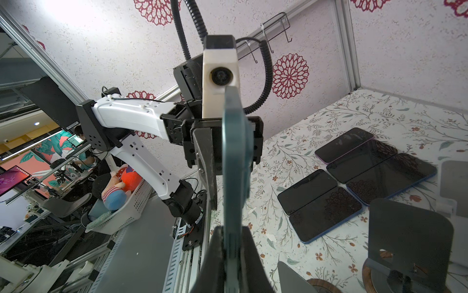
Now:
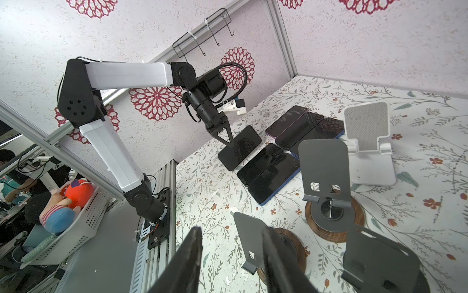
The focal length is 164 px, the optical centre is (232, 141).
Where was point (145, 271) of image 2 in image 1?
[179, 272]
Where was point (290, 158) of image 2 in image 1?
[346, 195]
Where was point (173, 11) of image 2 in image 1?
[230, 16]
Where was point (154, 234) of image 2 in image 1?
[189, 236]
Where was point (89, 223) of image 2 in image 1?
[136, 206]
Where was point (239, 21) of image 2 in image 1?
[299, 25]
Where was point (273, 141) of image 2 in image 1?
[324, 167]
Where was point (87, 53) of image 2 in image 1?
[150, 57]
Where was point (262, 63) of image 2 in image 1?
[318, 72]
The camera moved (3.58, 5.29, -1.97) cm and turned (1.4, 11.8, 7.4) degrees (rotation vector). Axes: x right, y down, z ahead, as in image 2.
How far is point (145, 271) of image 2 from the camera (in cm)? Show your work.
In image 1: (179, 272)
Lens distortion: small, but non-square pixels can throw off triangulation
Depth ≈ 42.9 cm
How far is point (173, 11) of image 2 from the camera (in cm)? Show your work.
In image 1: (230, 16)
Lens distortion: small, but non-square pixels can throw off triangulation
Depth ≈ 60.3 cm
